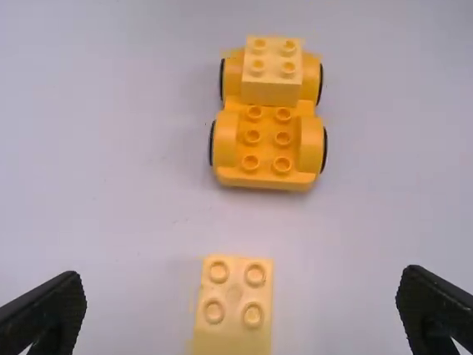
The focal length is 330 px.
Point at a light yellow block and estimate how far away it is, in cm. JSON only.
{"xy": [233, 311], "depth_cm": 13.3}
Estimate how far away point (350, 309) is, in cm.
15.3
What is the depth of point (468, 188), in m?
0.184
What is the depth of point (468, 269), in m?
0.162
